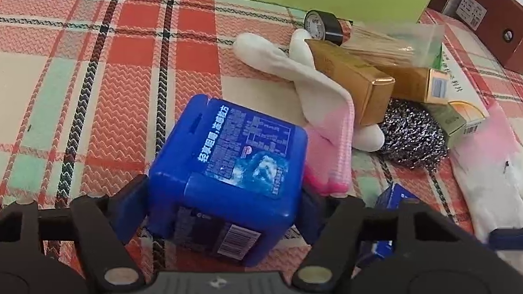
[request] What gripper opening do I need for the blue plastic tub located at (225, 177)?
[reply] 2.1 in.
